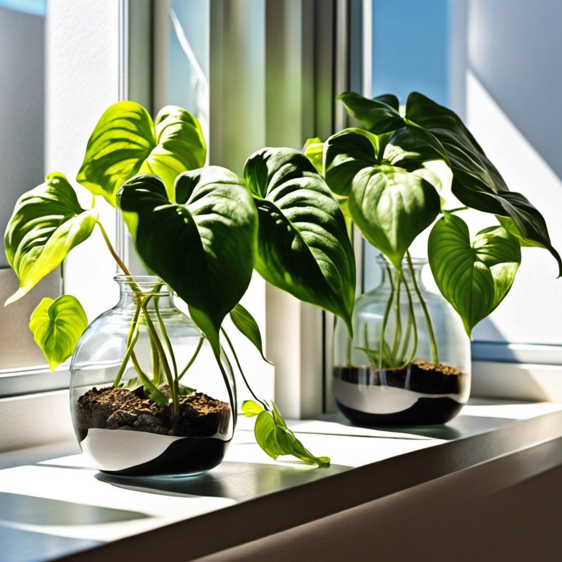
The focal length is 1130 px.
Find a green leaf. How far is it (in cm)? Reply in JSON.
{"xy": [301, 231], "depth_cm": 93.1}
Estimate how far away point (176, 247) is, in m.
0.82
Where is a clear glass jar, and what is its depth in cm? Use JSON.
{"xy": [144, 383], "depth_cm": 97.8}
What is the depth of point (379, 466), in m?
1.06
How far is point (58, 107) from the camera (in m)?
1.24
